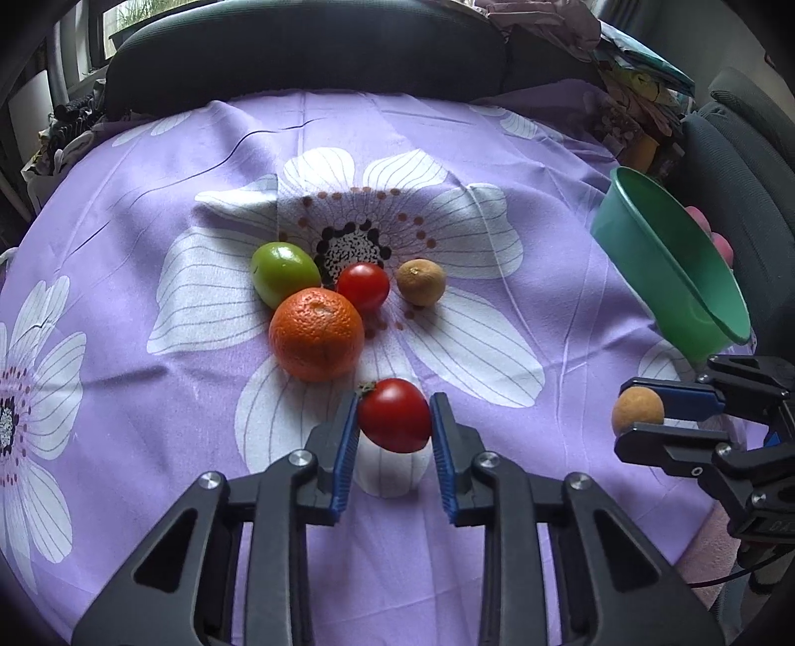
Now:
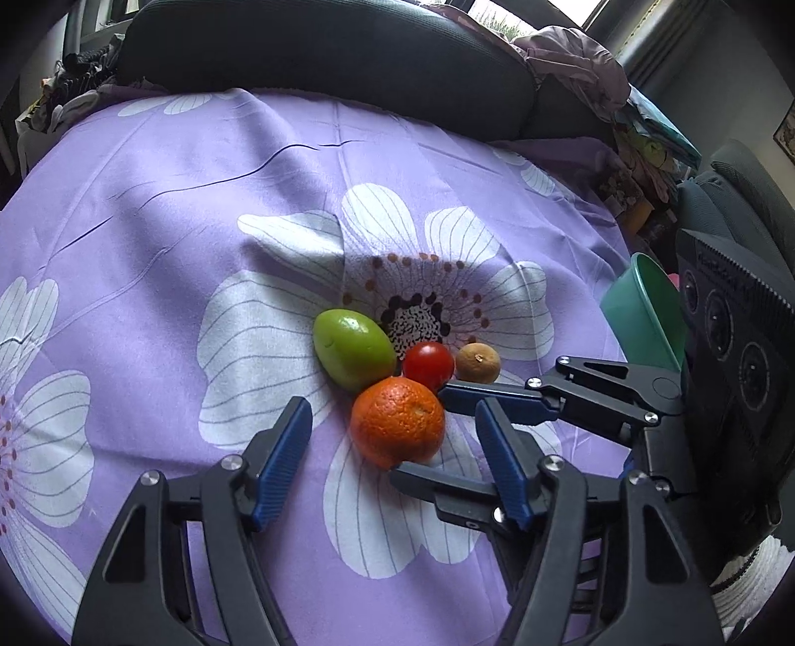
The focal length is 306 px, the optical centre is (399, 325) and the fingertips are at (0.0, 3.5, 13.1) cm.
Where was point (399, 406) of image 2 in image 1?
[299, 307]
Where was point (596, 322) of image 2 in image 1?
[577, 237]
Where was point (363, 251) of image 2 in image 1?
[295, 194]
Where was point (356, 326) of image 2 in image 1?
[279, 251]
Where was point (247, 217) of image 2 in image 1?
[206, 192]
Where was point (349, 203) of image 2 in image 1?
[293, 165]
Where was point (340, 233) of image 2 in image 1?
[277, 186]
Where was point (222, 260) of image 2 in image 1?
[178, 223]
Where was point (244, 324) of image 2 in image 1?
[187, 263]
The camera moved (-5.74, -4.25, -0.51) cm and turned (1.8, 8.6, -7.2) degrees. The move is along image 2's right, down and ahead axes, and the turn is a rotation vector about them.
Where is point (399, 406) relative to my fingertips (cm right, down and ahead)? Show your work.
Match in image 1: (299, 307)
Lens distortion: small
With the camera's turn undone = (299, 307) rotated by (-1.8, -8.6, 7.2) degrees = (248, 300)
Shift in x = 248 - 399 = -151 px
Pixels from centre = 248 - 399 = -151 px
Depth = (focal length × move right - pixels from centre × move ahead) / shift = (306 × (-5.74) - (-151) × (-0.51)) / (-151) = (-1756.44 - 77.01) / (-151) = -1833.45 / (-151) = 12.1 cm
Right of the camera = (x - centre x) × depth / focal length = (399 - 399) × 12.1 / 306 = 0.0 cm
Down from the camera = (y - centre y) × depth / focal length = (406 - 325) × 12.1 / 306 = 3.2 cm
Offset = (right, down, depth) - fingertips = (0.0, 3.2, 12.1) - (0.0, 3.5, 13.1) = (0.0, -0.3, -1.0) cm
Between the fingers? yes
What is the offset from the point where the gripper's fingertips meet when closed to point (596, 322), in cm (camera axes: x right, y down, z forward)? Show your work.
Match in image 1: (577, 237)
Lens distortion: too large to triangulate
Depth ≈ 22.2 cm
Right of the camera ≈ 16.9 cm
Down from the camera ≈ -0.3 cm
Offset = (right, down, depth) - fingertips = (16.9, -0.3, 22.2) - (0.0, 3.5, 13.1) = (16.9, -3.8, 9.1) cm
Between the fingers? no
